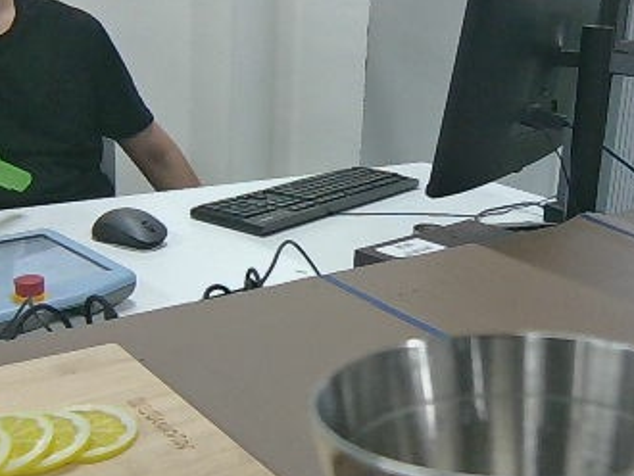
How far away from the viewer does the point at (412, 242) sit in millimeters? 1084 millimeters.
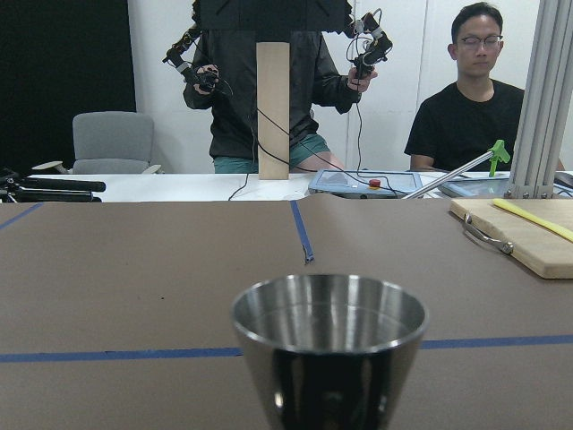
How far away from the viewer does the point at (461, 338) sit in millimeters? 326 millimeters.
